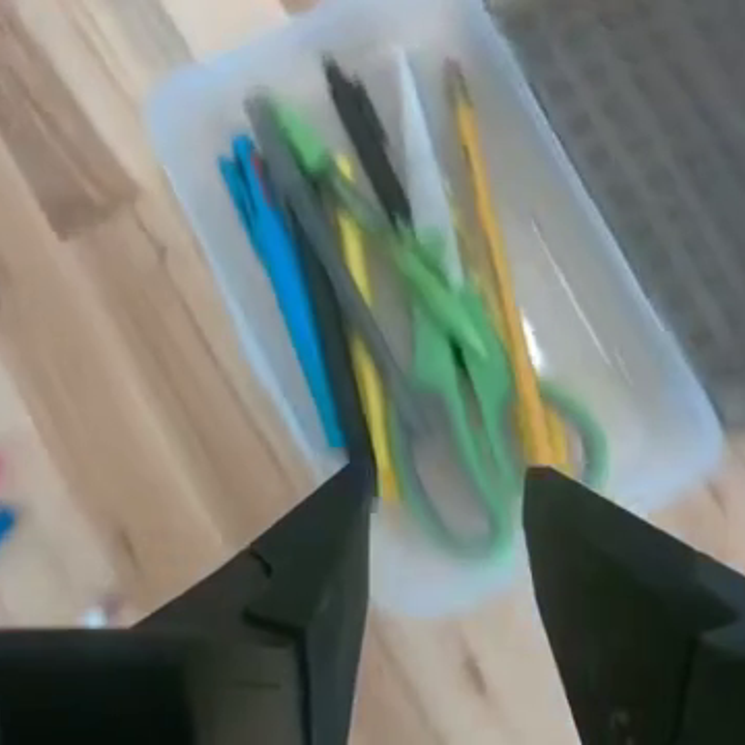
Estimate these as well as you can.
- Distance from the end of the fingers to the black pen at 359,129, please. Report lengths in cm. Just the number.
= 20.1
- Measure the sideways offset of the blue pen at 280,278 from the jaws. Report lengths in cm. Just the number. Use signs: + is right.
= -5.1
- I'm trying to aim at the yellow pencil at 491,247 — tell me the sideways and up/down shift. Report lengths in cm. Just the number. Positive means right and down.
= [3.2, -1.0]
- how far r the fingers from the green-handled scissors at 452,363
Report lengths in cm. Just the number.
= 14.1
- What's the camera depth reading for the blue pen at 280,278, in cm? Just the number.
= 25.9
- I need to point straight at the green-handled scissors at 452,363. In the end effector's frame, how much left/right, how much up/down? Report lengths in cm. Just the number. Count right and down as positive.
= [1.4, 2.6]
